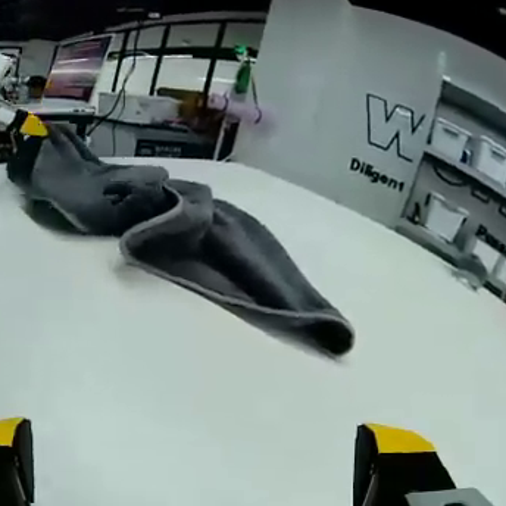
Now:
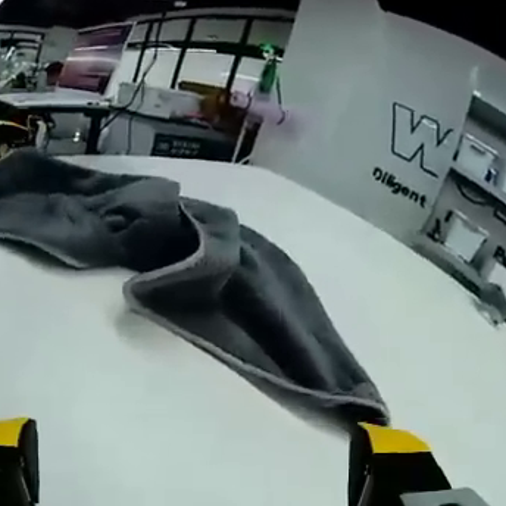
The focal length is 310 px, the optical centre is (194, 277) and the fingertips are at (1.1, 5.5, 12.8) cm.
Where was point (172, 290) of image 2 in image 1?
[159, 243]
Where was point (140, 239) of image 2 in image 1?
[132, 209]
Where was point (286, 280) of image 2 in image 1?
[254, 236]
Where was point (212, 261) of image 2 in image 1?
[188, 216]
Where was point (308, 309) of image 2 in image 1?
[276, 258]
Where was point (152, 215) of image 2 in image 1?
[141, 190]
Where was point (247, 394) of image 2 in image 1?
[226, 320]
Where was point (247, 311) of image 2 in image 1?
[223, 259]
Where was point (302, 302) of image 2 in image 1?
[270, 253]
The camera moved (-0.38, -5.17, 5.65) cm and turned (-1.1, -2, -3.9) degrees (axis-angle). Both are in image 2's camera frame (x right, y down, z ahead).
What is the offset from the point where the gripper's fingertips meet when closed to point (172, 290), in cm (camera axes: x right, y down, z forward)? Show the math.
Same point in image 1: (159, 243)
Lens distortion: small
Corrected for the turn = (159, 243) rotated by (1.1, 2, 3.9) degrees = (172, 235)
Parallax in y = 235 − 290 = -55 px
Pixels from centre = 235 − 277 = -42 px
Depth = (focal length × move down − pixels from centre × move ahead) ÷ parallax = (310 × (-5.17) − (-42) × 5.65) ÷ (-55) = (-1602.7 − (-237.3)) ÷ (-55) = -1365.4 ÷ (-55) = 24.8 cm
Right of the camera = (x − centre x) × depth ÷ focal length = (172 − 194) × 24.8 ÷ 310 = -1.8 cm
Down from the camera = (y − centre y) × depth ÷ focal length = (290 − 277) × 24.8 ÷ 310 = 1.0 cm
From the fingertips = (right, down, depth) − fingertips = (-1.8, 1.0, 24.8) − (1.1, 5.5, 12.8) = (-2.9, -4.5, 12.0) cm
Between the fingers? no
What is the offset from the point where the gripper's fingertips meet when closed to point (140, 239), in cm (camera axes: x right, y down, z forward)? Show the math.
Same point in image 1: (132, 209)
Lens distortion: small
Corrected for the turn = (132, 209) rotated by (1.1, 2, 3.9) degrees = (148, 199)
Parallax in y = 199 − 239 = -40 px
Pixels from centre = 199 − 277 = -78 px
Depth = (focal length × move down − pixels from centre × move ahead) ÷ parallax = (310 × (-5.17) − (-78) × 5.65) ÷ (-40) = (-1602.7 − (-440.7)) ÷ (-40) = -1162 ÷ (-40) = 29.1 cm
Right of the camera ≈ -5.2 cm
Down from the camera ≈ -3.7 cm
From the fingertips = (right, down, depth) − fingertips = (-5.2, -3.7, 29.1) − (1.1, 5.5, 12.8) = (-6.3, -9.2, 16.3) cm
Between the fingers? no
